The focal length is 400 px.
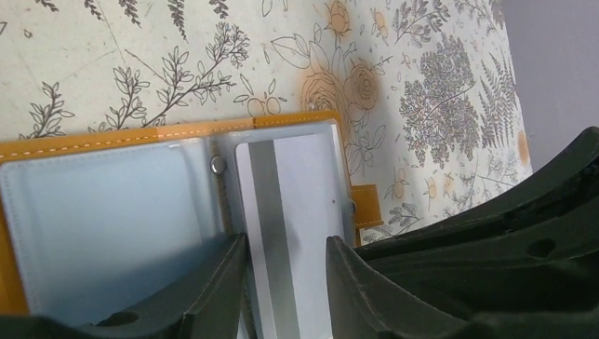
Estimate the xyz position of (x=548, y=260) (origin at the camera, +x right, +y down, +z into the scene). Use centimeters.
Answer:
(8.5, 3.1, 13.6)

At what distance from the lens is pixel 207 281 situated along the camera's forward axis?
9.5cm

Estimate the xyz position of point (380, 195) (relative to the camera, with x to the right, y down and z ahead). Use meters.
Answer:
(0.048, 0.015, 0.236)

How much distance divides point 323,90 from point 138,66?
9.8 centimetres

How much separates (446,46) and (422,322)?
30.9 centimetres

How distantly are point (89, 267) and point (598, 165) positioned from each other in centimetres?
18.1

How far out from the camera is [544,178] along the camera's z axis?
0.17 m

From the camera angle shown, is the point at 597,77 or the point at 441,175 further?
the point at 597,77

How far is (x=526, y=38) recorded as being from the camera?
49.7 centimetres

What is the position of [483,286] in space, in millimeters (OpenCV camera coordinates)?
(72, 46, 155)

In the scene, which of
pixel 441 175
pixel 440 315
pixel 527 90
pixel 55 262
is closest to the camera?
pixel 440 315

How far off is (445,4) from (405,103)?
0.420 ft

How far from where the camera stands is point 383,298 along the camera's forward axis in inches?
3.38

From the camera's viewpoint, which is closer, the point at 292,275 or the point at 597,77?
the point at 292,275

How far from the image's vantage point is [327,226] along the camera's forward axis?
0.567 feet

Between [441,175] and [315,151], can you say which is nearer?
[315,151]

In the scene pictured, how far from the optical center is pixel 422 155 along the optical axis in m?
0.28

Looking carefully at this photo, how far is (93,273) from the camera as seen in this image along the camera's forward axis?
0.358 feet

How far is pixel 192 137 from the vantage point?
143 millimetres

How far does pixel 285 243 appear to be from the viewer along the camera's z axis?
0.16m

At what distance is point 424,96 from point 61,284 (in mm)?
259

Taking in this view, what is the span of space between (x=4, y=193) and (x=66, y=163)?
0.02m

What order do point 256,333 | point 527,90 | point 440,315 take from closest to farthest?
point 440,315
point 256,333
point 527,90
